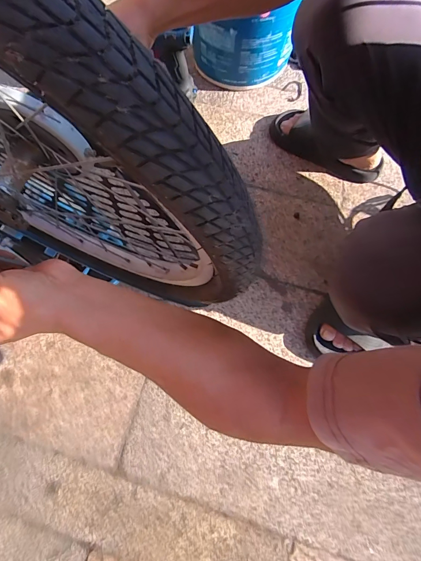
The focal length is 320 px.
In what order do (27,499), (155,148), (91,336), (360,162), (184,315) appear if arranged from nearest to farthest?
(155,148) < (91,336) < (184,315) < (27,499) < (360,162)

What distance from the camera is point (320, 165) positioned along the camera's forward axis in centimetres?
72.5

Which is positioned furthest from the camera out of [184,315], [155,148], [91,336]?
[184,315]

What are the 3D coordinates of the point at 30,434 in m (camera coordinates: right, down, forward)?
(-0.316, 0.261, 0.579)

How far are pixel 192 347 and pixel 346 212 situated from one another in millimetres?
570

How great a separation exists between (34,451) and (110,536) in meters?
0.18

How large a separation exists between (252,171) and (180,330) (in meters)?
0.53

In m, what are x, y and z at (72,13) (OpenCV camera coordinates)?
(-0.044, -0.085, 0.089)

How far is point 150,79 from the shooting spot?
0.357ft

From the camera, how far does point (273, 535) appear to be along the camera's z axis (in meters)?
0.57

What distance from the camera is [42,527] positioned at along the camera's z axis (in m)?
0.55

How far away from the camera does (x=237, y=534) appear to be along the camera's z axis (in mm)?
573

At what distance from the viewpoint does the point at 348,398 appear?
247 millimetres

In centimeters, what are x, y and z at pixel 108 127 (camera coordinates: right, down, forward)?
(-3.8, -5.6, 10.9)

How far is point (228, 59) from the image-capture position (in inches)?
26.71

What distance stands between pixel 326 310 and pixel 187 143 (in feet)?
1.91

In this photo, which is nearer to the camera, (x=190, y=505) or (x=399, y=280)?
(x=399, y=280)

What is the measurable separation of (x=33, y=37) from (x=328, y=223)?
2.248 ft

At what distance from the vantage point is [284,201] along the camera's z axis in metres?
0.70

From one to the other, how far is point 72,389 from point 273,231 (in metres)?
0.49

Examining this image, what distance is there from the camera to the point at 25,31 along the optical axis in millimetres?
86

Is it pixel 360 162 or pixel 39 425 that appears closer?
pixel 39 425
